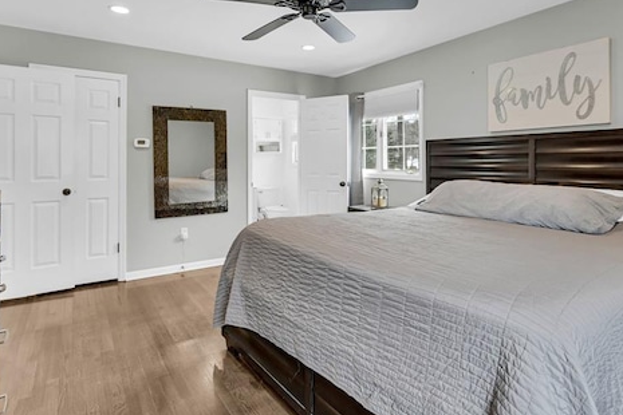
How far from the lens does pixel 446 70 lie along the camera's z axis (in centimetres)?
385

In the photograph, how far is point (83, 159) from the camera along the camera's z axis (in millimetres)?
4220

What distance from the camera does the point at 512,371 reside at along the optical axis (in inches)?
38.8

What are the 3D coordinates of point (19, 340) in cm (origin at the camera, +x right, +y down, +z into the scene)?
(-199, 91, 308)

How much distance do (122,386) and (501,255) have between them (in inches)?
83.9

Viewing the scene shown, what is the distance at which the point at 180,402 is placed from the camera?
2.21 metres

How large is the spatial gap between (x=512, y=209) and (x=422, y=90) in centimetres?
207

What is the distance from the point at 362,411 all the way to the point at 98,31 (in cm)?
407

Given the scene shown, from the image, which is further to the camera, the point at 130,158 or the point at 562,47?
the point at 130,158

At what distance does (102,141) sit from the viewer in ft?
14.1

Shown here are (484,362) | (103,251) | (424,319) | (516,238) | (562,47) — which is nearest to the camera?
(484,362)

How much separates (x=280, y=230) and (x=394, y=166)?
2.71 m

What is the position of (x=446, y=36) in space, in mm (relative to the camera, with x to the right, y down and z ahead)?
(1344, -1694, 3695)

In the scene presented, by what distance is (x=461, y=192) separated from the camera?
3.00 metres

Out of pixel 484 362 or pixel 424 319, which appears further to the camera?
pixel 424 319

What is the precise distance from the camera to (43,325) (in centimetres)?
334

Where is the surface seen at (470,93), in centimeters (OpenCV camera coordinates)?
(154, -111, 361)

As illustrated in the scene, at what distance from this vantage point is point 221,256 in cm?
507

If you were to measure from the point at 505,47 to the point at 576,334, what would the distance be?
3044mm

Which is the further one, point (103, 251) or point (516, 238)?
point (103, 251)

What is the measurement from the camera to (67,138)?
4.09 meters

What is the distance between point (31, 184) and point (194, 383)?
2.76 meters

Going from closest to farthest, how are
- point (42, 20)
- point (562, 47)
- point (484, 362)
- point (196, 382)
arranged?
1. point (484, 362)
2. point (196, 382)
3. point (562, 47)
4. point (42, 20)
